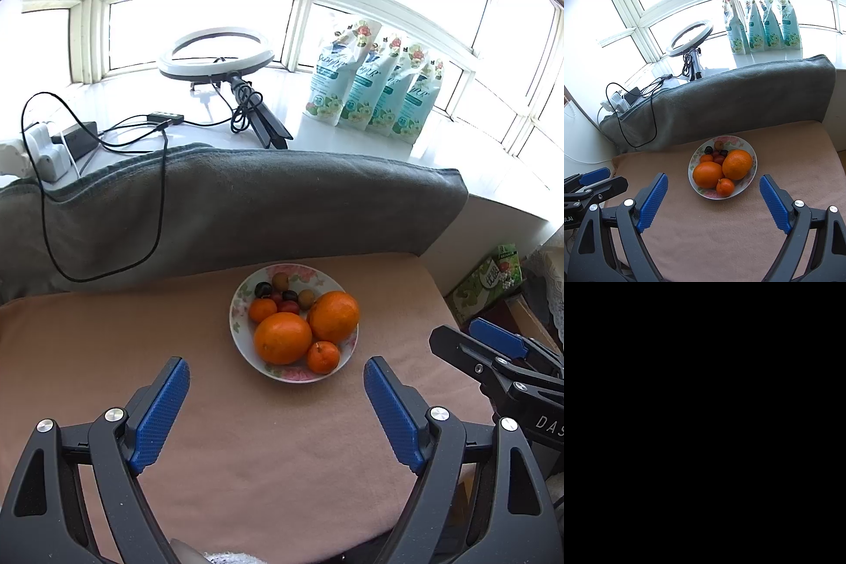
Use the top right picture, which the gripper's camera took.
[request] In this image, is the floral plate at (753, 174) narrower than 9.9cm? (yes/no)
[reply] no
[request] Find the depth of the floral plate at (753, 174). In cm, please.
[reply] 28.1cm
